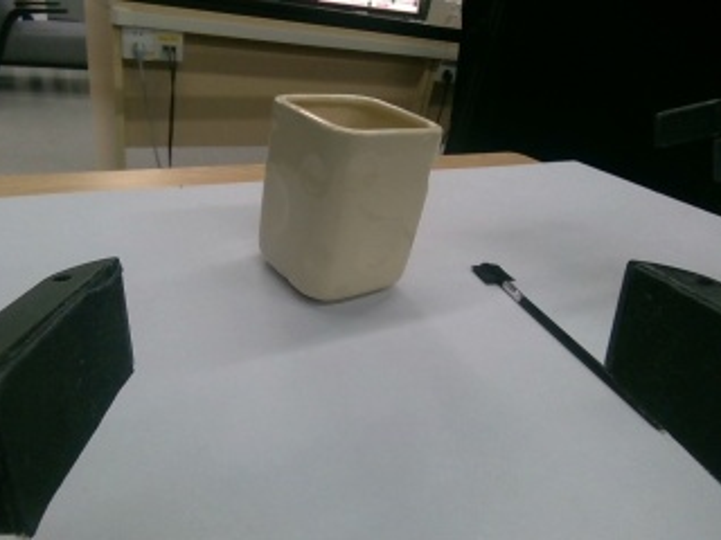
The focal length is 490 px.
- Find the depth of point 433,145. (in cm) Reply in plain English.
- The distance between the lens and point 433,145 is 27.8 cm.
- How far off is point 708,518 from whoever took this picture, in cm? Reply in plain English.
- Point 708,518 sits 21.9 cm from the camera.
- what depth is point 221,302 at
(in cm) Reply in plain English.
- Point 221,302 is at a depth of 28.4 cm.
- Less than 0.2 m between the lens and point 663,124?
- No.
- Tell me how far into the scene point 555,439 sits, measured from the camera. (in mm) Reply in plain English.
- From the viewpoint of this photo, point 555,439 is 241 mm away.
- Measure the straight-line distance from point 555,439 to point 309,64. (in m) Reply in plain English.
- A string stretched from point 555,439 to point 309,64 would measure 1.666 m.
